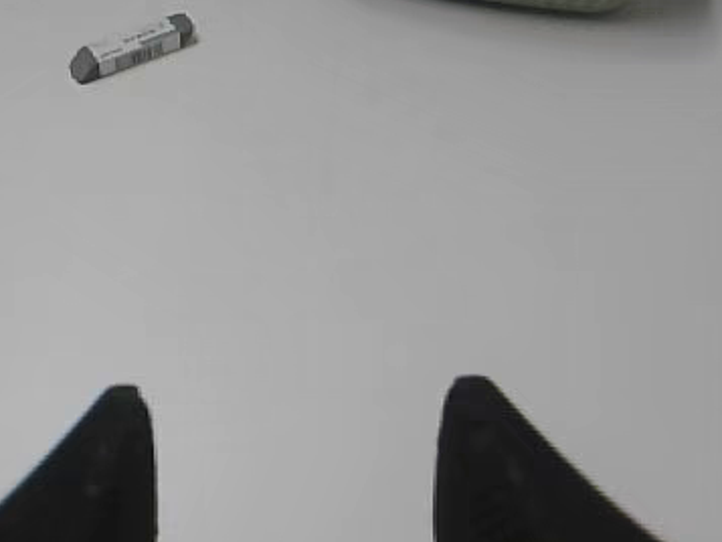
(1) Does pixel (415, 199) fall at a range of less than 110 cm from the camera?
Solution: yep
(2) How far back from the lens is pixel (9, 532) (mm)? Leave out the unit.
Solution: 83
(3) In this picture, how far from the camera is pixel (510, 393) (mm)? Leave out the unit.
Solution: 388
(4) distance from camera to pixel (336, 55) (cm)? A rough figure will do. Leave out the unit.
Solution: 50
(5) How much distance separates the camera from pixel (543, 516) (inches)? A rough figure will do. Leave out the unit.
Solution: 3
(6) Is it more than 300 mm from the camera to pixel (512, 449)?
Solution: nope
